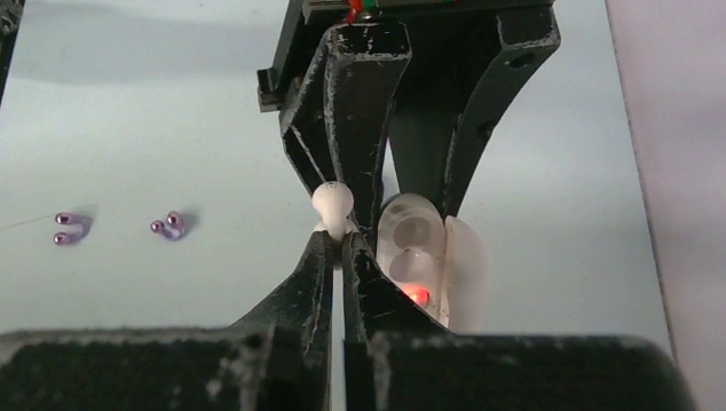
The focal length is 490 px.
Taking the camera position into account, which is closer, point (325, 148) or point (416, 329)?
point (416, 329)

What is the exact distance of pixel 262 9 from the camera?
0.547 meters

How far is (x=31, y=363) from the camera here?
33 millimetres

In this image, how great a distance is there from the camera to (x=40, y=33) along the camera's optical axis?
0.481 meters

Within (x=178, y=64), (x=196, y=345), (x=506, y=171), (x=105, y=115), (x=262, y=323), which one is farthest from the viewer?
(x=506, y=171)

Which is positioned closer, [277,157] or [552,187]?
[277,157]

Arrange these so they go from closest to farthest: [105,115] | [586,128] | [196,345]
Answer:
[196,345], [105,115], [586,128]

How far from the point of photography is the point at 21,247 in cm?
42.8

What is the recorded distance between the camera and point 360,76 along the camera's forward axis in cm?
13.1

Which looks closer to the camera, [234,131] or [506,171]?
[234,131]

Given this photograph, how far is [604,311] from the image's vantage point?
549 mm

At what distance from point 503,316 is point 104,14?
0.526m

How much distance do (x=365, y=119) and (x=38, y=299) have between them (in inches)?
16.09

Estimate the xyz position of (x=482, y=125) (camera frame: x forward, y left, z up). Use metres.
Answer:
(0.171, -0.041, 0.028)

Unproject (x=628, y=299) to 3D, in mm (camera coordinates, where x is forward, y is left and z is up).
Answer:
(561, -293, -104)

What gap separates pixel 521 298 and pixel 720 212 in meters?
0.219

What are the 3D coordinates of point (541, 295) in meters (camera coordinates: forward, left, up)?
(0.536, -0.189, -0.096)

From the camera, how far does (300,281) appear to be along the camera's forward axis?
0.103m

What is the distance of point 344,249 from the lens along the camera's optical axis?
0.131m

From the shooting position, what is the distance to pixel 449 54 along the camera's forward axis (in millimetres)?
162

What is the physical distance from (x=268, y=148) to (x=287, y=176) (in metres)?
0.037

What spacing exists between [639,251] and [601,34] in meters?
0.291

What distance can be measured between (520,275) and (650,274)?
0.543ft
